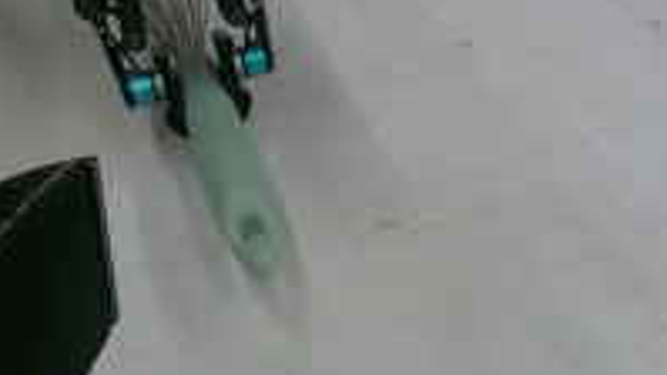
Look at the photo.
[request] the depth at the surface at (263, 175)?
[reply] Approximately 0.289 m.
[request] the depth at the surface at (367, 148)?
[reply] Approximately 0.344 m.
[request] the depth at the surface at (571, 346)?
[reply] Approximately 0.265 m.
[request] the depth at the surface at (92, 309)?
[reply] Approximately 0.089 m.
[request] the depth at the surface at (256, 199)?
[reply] Approximately 0.275 m.
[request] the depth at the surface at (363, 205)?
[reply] Approximately 0.318 m.
